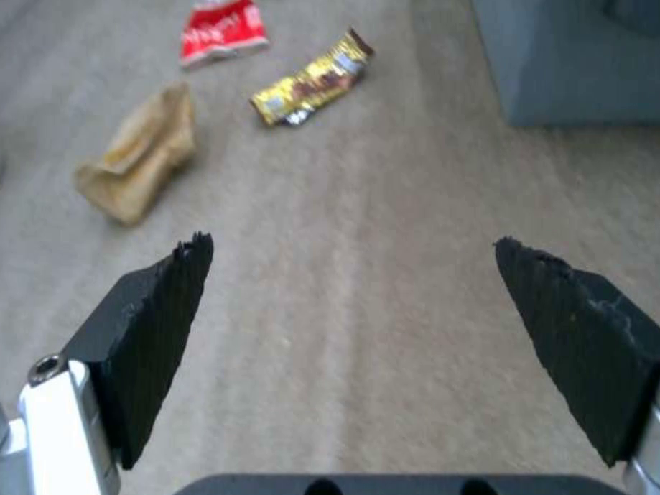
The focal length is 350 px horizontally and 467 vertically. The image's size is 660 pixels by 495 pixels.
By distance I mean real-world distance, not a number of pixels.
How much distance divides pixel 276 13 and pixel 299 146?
343mm

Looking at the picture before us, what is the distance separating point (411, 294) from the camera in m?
0.380

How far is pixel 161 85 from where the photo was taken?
64.4 cm

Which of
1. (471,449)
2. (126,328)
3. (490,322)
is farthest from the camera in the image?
(490,322)

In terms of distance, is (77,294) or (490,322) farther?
(77,294)

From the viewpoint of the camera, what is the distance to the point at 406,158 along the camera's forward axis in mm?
482

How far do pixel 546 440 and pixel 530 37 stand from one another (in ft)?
1.088

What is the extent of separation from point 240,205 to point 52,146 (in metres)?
0.378

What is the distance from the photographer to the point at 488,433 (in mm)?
306

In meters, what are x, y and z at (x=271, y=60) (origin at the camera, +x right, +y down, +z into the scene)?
(-0.109, -0.258, 0.644)

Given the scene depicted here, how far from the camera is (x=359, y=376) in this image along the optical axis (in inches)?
13.49

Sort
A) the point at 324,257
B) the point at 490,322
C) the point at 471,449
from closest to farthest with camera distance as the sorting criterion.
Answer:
the point at 471,449, the point at 490,322, the point at 324,257

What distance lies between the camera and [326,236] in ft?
1.414

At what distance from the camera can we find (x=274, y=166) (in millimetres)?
504

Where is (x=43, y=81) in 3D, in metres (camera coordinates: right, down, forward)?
(-0.580, -0.252, 0.701)

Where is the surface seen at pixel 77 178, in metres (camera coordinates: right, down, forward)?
(-0.317, -0.065, 0.435)

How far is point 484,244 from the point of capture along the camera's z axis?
400 millimetres

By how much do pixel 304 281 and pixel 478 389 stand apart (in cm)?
19.7

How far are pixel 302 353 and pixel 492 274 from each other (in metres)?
0.214

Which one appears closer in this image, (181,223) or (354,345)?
(354,345)

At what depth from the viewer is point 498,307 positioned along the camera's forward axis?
0.361m

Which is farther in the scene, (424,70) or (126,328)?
(424,70)

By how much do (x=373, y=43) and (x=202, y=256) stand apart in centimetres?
61.0
